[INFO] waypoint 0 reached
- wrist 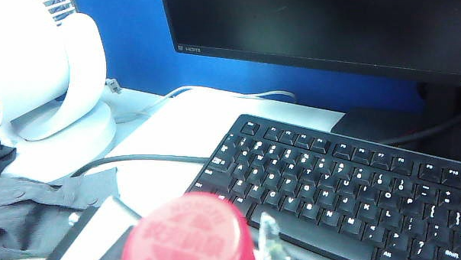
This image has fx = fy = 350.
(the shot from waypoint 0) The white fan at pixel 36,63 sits 43.7 cm from the camera.
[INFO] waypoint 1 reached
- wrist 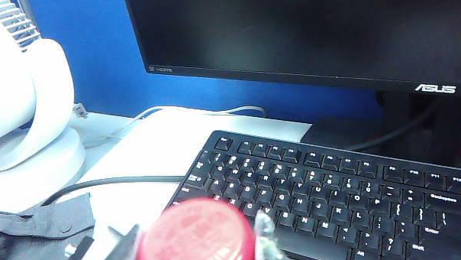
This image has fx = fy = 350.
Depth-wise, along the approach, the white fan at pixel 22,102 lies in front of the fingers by 31.3 cm.
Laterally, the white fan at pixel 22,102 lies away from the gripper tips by 27.1 cm to the left.
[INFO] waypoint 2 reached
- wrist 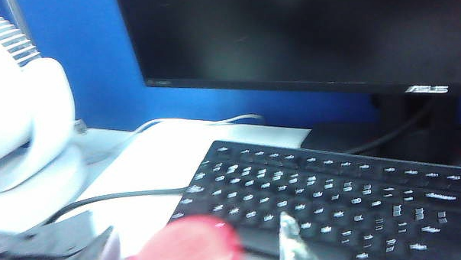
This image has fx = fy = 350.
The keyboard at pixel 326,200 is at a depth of 36.1 cm.
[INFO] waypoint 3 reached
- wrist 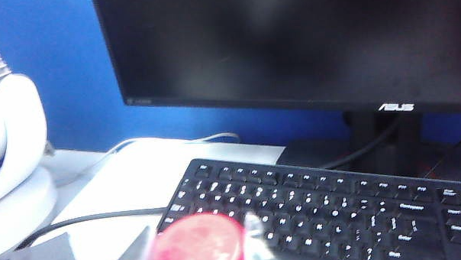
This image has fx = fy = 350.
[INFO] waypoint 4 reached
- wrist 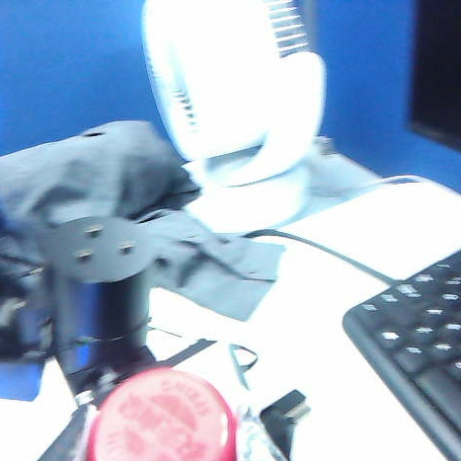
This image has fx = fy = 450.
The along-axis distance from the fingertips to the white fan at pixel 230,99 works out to 43.5 cm.
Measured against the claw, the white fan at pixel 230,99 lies right.
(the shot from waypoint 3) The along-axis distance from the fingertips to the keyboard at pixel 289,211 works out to 19.7 cm.
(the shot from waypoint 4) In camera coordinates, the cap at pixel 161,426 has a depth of 8.8 cm.
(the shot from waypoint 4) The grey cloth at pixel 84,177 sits 47.8 cm from the camera.
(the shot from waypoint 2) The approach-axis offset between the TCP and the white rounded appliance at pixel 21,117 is 30.3 cm.
